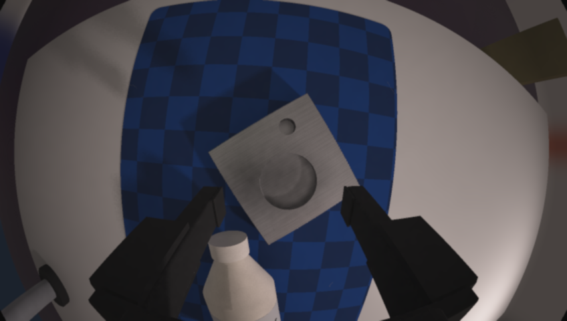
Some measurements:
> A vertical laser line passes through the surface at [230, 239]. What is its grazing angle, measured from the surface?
~0 deg.
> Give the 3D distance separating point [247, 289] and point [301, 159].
~108 mm.
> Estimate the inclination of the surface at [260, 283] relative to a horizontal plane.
~65 deg.
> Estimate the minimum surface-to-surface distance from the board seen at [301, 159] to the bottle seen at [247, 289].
~10 mm.
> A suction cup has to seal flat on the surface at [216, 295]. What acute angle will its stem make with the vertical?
~41 deg.
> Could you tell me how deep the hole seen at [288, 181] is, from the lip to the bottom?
~7 mm.
